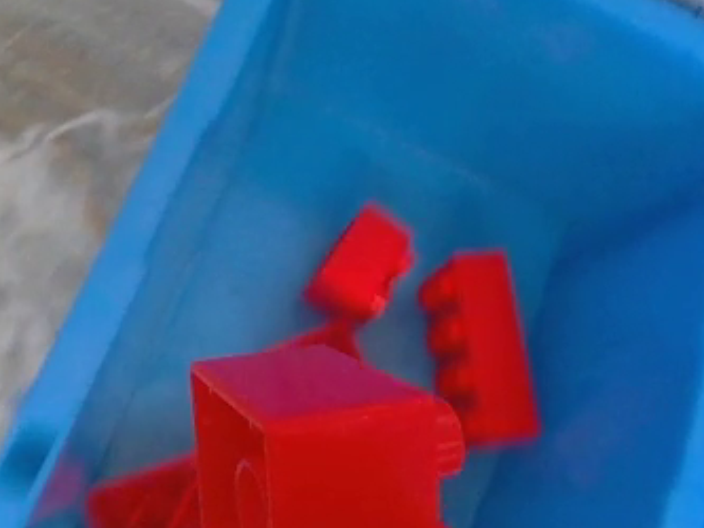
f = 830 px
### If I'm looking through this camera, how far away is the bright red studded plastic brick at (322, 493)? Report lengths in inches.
3.3 in.

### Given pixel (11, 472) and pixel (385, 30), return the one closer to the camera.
Pixel (11, 472).

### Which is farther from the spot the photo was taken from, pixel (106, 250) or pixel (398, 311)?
Pixel (398, 311).

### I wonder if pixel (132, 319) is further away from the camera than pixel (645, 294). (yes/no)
No.

